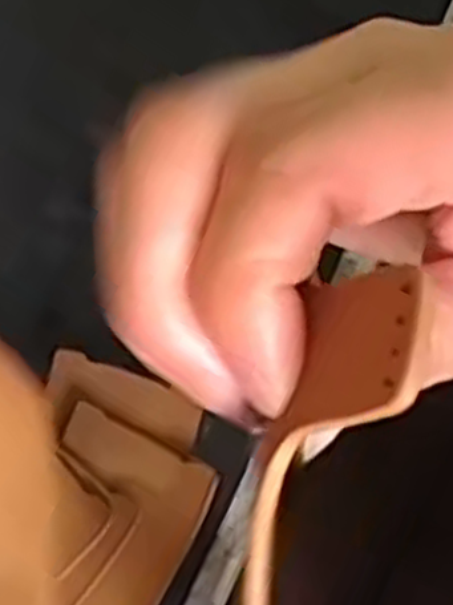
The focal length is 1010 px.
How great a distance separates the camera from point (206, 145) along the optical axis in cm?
14.3

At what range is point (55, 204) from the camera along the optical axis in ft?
0.990

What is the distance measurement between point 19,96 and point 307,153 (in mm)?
197

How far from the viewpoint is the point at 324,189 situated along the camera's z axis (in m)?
0.134

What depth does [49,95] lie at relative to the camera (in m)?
0.310

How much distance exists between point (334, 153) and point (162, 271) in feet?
0.101

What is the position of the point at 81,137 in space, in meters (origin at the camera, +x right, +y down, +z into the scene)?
(-0.044, -0.050, 0.307)

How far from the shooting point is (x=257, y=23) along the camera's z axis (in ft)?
1.054

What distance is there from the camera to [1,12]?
1.040 ft

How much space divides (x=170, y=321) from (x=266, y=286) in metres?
0.018

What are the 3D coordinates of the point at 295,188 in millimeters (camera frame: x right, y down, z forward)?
(9, -15, 134)

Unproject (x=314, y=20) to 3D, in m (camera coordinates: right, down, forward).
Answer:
(0.029, -0.093, 0.325)

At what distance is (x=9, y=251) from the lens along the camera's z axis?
0.295 metres

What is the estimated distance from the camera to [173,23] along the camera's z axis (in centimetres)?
31.6

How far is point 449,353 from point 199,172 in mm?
50

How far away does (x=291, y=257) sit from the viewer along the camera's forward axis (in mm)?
136
